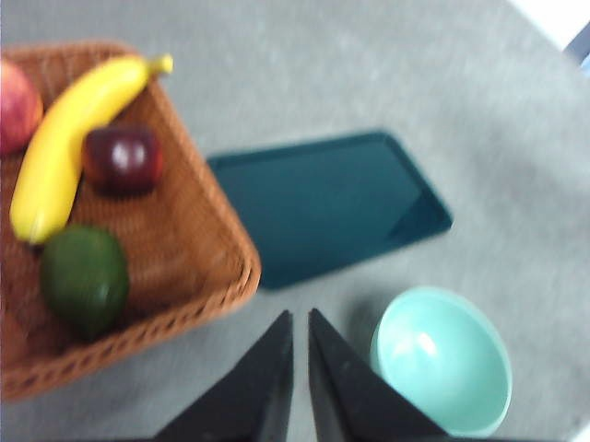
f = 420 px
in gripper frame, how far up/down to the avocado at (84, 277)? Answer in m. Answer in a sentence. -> Move the gripper 0.063 meters down.
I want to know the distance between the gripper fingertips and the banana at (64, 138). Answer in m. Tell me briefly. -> Approximately 0.305 meters.
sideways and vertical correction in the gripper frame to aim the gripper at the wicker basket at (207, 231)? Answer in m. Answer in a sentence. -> You'd move 0.079 meters left and 0.059 meters down.
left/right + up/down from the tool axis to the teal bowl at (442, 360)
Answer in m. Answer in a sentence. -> It needs 0.127 meters right and 0.182 meters down.
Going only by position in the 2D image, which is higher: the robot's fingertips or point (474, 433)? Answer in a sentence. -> In the 2D image, the robot's fingertips appear higher than point (474, 433).
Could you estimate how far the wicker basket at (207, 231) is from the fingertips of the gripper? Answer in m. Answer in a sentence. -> I'd put it at 0.238 meters.
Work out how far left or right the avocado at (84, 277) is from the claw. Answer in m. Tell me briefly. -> Maybe 0.146 meters left.
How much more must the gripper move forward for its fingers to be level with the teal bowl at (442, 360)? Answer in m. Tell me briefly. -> Something like 0.209 meters.
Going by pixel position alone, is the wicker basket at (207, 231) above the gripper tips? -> Yes.
